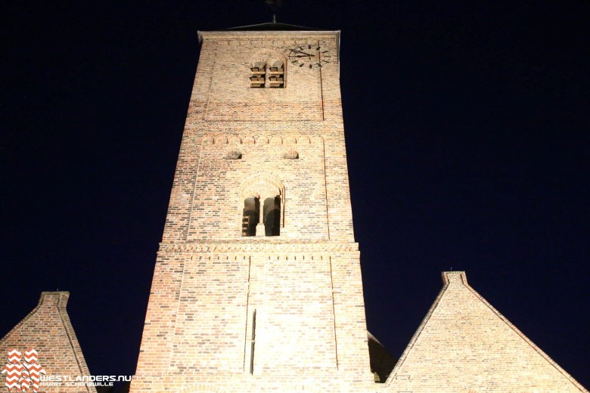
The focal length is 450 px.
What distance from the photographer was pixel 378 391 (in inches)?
355

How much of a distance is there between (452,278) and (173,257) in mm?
7263

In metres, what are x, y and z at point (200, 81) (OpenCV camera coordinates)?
(-3.04, -3.73, 14.56)

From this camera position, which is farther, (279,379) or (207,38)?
(207,38)

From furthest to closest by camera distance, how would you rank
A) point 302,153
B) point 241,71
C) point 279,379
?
point 241,71 > point 302,153 > point 279,379

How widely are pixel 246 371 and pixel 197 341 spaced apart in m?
1.18

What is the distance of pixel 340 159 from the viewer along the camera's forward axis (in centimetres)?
1216

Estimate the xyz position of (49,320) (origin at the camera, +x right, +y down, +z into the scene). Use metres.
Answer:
(-5.81, 2.94, 10.67)

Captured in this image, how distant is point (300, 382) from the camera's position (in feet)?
28.0

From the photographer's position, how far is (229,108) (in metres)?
13.7

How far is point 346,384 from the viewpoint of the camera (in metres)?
8.55

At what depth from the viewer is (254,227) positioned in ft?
38.8

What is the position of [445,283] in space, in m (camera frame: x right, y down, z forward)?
(4.02, 2.34, 12.07)

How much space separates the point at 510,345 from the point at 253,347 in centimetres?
614

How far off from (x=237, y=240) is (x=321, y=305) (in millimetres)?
2447

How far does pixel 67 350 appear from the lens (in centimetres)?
1014

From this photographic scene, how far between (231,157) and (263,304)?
461cm

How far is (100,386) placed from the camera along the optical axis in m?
14.5

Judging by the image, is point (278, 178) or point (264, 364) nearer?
point (264, 364)

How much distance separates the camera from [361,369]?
872 centimetres

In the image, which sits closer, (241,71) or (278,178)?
(278,178)

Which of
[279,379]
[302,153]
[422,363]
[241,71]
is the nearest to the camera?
[279,379]

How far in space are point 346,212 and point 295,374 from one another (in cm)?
399
